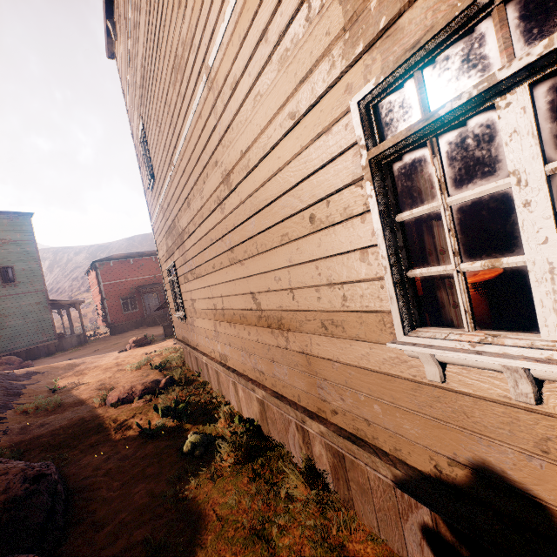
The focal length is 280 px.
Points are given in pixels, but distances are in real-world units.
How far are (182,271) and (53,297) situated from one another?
7100 cm

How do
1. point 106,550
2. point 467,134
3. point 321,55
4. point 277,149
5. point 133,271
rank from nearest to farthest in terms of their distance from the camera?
point 321,55 → point 277,149 → point 106,550 → point 467,134 → point 133,271

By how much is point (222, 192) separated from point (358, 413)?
3010mm

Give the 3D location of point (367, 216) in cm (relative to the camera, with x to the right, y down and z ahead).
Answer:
(57, -39, 176)

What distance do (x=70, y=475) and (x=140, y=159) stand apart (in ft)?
28.2

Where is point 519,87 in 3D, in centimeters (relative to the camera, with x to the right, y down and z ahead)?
(93, -74, 107)

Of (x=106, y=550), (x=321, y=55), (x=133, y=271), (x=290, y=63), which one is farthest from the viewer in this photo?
(x=133, y=271)

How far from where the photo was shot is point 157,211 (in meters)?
8.12

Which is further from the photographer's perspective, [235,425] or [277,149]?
[235,425]

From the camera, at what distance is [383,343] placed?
6.00 ft

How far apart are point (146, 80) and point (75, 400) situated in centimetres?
895

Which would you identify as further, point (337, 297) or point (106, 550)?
point (106, 550)

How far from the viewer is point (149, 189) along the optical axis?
838 cm

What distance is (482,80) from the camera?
1102mm

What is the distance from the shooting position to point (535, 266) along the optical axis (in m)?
1.13

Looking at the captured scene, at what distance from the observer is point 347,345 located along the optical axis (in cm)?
215

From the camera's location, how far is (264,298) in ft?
10.6

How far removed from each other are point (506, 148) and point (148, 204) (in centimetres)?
1008

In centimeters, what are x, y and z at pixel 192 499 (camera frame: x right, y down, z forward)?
(-103, 265, 334)

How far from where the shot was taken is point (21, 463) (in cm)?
408

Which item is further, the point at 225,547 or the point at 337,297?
the point at 225,547

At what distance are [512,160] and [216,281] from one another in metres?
4.06

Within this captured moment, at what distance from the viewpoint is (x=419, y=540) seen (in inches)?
80.4
